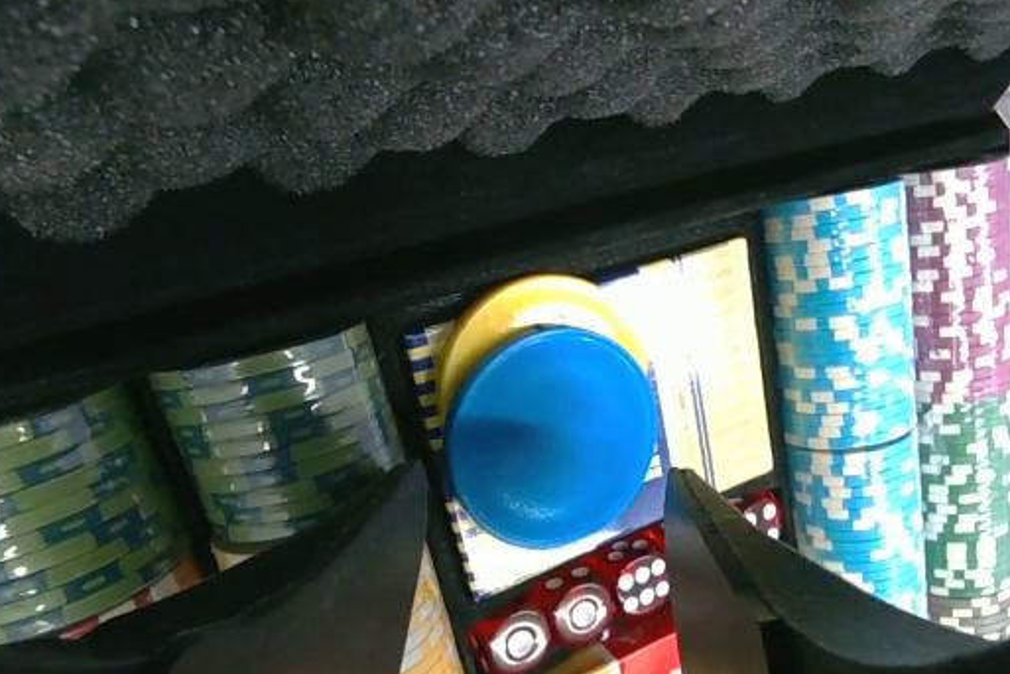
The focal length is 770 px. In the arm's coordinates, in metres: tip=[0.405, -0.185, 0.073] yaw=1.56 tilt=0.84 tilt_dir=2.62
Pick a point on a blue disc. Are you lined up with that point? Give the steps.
Blue disc: pixel (548, 436)
Spot straight below the gripper: (507, 466)
Error right in the picture ≈ 0.009 m
Error up in the picture ≈ 0.006 m
Picture right, in the arm's axes = (cos(yaw), sin(yaw)) = (cos(1.56), sin(1.56)) = (0.011, 1.000)
Picture up, in the arm's axes = (-sin(yaw), cos(yaw)) = (-1.000, 0.011)
Move = error right × picture right + error up × picture up = 0.009 × (0.011, 1.000) + 0.006 × (-1.000, 0.011) = (-0.006, 0.009) m
Target = tip + move = (0.405, -0.185) + (-0.006, 0.009) = (0.399, -0.176) m
Distance to move = √((-0.006)² + 0.009²) = 0.011 m
Lined up (within 0.02 m)? 0.011 < 0.02, so yes
